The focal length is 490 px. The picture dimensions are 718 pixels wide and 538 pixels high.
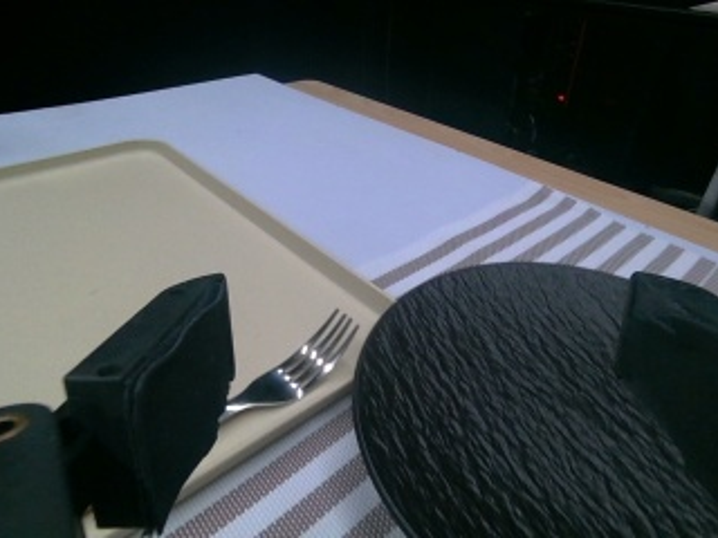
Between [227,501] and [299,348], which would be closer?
[227,501]

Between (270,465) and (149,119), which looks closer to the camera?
(270,465)

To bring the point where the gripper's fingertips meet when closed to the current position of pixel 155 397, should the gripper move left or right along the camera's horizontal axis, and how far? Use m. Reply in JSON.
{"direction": "left", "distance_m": 0.042}

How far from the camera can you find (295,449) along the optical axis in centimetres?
21.7

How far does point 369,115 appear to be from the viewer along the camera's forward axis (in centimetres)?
61.7

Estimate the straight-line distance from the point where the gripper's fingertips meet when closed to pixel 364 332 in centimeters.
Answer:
16.8

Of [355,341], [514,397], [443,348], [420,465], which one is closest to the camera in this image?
[420,465]

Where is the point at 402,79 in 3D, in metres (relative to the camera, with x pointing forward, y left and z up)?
(1.786, -0.162, 0.698)

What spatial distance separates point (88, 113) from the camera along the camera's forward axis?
0.584m

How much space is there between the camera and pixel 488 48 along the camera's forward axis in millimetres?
1558

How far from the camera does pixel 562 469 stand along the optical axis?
0.198 metres

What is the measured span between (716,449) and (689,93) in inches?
68.71

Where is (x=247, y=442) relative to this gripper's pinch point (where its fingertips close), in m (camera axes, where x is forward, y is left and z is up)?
(0.098, 0.061, -0.066)

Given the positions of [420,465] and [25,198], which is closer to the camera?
[420,465]

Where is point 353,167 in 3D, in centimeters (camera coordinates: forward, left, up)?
(46.6, 0.5, 9.7)

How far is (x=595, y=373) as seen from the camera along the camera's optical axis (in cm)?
24.2

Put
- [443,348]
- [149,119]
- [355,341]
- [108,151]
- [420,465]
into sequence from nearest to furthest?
[420,465]
[443,348]
[355,341]
[108,151]
[149,119]

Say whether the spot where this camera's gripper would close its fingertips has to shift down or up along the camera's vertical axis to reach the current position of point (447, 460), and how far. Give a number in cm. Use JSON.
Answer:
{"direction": "down", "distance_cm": 7.0}

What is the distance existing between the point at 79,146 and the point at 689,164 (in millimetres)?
1672

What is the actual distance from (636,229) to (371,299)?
23.2 centimetres

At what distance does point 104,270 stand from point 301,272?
0.128 metres

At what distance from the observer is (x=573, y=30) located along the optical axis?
5.111 feet

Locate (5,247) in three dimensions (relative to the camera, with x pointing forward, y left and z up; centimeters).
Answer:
(34.2, 24.2, 1.5)

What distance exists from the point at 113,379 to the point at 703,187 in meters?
1.841

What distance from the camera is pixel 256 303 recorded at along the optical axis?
29.7 cm

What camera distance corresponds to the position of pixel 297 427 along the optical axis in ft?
0.742

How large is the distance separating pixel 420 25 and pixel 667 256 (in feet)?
5.099
